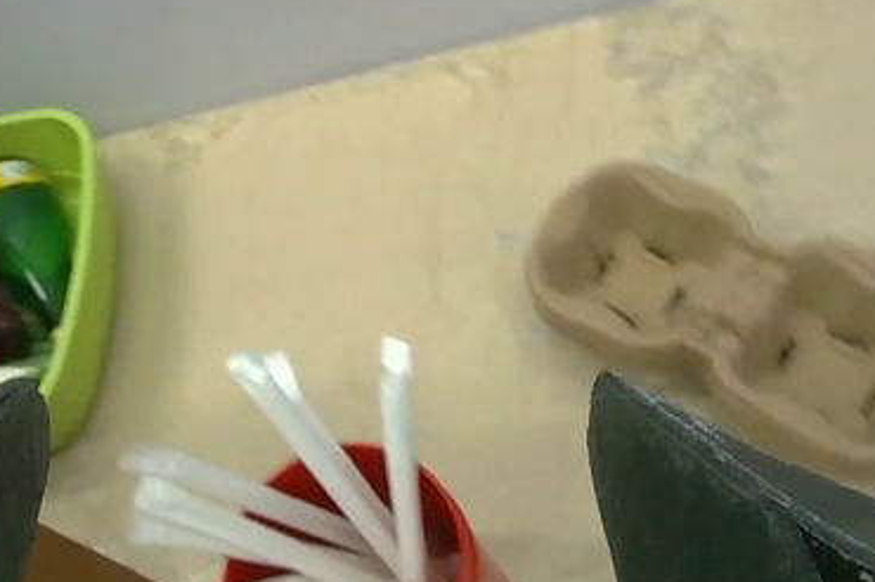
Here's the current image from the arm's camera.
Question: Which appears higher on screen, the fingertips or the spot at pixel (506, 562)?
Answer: In the picture, the fingertips appear higher than the spot at pixel (506, 562).

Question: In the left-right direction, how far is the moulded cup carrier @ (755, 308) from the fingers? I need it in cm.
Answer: Roughly 21.7 centimetres right.

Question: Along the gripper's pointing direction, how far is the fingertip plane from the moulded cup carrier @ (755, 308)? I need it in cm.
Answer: It's 20.7 centimetres.

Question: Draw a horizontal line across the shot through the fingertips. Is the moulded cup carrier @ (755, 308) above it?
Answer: Yes.

